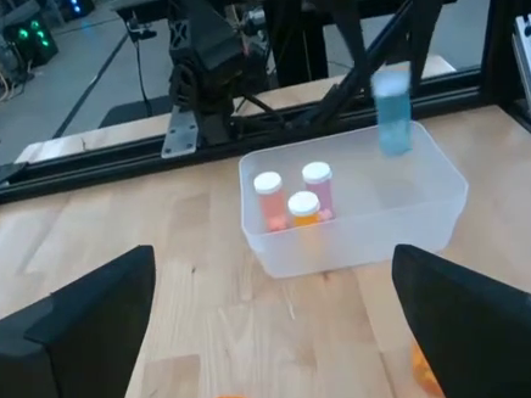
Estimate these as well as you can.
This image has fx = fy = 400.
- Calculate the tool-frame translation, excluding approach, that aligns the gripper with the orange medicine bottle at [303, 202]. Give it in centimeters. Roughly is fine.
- 4 centimeters to the right / 7 centimeters down
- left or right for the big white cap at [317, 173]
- Right
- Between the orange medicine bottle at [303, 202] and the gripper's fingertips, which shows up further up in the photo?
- The orange medicine bottle at [303, 202]
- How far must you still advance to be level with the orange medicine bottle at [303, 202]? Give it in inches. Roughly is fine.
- 9 inches
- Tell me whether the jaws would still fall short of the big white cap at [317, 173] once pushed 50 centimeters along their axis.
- No
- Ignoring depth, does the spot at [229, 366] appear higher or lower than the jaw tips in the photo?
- Lower
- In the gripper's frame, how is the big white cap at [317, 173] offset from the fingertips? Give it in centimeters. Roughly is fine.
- 6 centimeters to the right / 5 centimeters down / 26 centimeters forward
